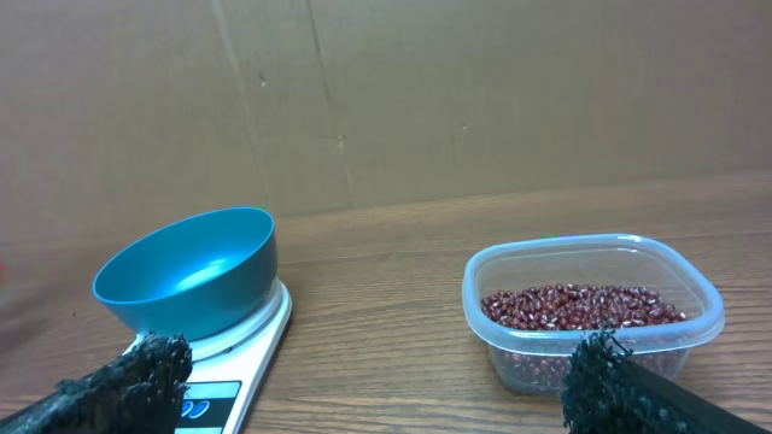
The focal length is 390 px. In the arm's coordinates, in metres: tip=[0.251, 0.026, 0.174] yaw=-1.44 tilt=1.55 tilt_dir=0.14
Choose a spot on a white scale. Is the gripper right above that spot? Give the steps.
White scale: at (232, 355)
Going straight down, the gripper lands: below the picture
Error right in the picture ≈ -0.164 m
Error up in the picture ≈ 0.186 m
Picture right, in the arm's axes = (cos(yaw), sin(yaw)) = (cos(-1.44), sin(-1.44)) = (0.130, -0.991)
Picture up, in the arm's axes = (-sin(yaw), cos(yaw)) = (0.991, 0.130)
Move = error right * picture right + error up * picture up = -0.164 * (0.130, -0.991) + 0.186 * (0.991, 0.130) = (0.163, 0.187) m
Goal = tip + move = (0.251, 0.026) + (0.163, 0.187) = (0.414, 0.213) m
Length of the move = sqrt(0.163^2 + 0.187^2) = 0.248 m
Lined up (within 0.02 m)? 0.248 >= 0.02, so no
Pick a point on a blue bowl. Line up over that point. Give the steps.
Blue bowl: at (173, 277)
Going straight down, the gripper lands: below the picture
Error right in the picture ≈ -0.260 m
Error up in the picture ≈ 0.285 m
Picture right, in the arm's axes = (cos(yaw), sin(yaw)) = (cos(-1.44), sin(-1.44)) = (0.130, -0.991)
Picture up, in the arm's axes = (-sin(yaw), cos(yaw)) = (0.991, 0.130)
Move = error right * picture right + error up * picture up = -0.260 * (0.130, -0.991) + 0.285 * (0.991, 0.130) = (0.249, 0.295) m
Goal = tip + move = (0.251, 0.026) + (0.249, 0.295) = (0.500, 0.321) m
Length of the move = sqrt(0.249^2 + 0.295^2) = 0.386 m
Lined up already (within 0.02 m)? 0.386 >= 0.02, so no
